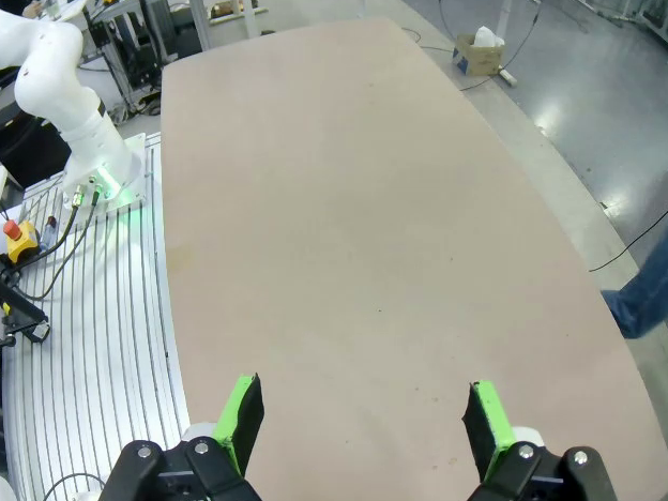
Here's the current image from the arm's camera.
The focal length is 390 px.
- distant one of the bare tabletop seen at 359,416, the spot at 297,63: spot at 297,63
- the spot at 157,339/the spot at 484,85 farther from lens: spot at 484,85
- range to the spot at 160,14 (m): 1.9
- camera-to-spot at 537,134 distance (m): 1.9
- the spot at 533,80 z-depth (m): 2.2
- depth at the spot at 448,216 (m): 0.6
